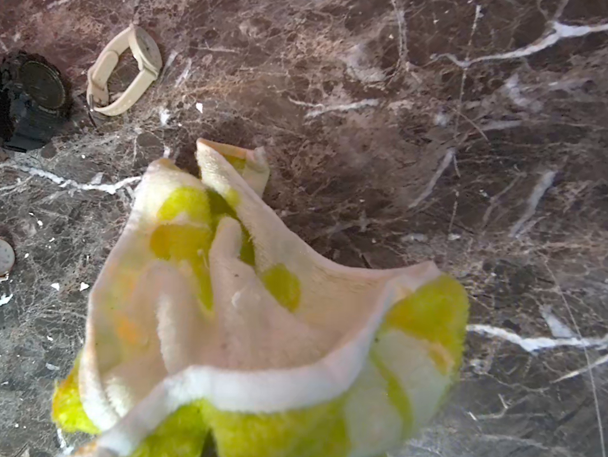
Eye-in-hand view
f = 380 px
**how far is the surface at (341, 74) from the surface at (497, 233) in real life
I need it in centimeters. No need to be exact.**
Around 14 cm.

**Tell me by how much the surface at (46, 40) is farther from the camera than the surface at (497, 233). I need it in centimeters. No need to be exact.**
It's 5 cm deeper.

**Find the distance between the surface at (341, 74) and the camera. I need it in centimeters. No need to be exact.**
It's roughly 27 cm from the lens.

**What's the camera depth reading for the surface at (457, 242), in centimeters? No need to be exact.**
Around 25 cm.

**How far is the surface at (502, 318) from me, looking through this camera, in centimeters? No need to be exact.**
25 cm, roughly.

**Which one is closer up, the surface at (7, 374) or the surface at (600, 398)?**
Pretty sure it's the surface at (600, 398).

